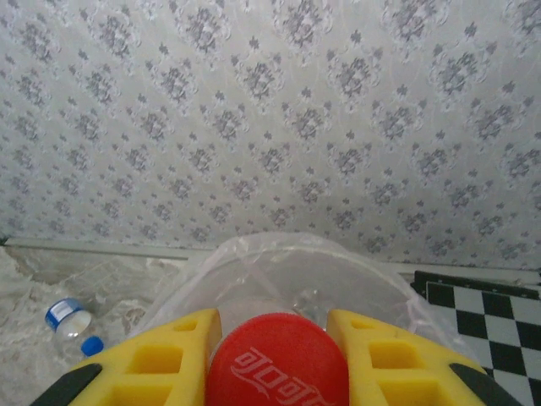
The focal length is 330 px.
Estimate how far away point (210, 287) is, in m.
0.312
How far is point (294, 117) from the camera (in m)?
0.449
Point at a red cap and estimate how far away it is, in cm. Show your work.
Position in the image: (279, 359)
Edges: (213, 359), (344, 359)
Size in the image = 344 - 213 = 131 px
Actual size: about 2.9 cm
Depth = focal length * actual size / size in the image = 330 * 2.9 / 131 = 7.3 cm
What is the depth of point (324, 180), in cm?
52.1
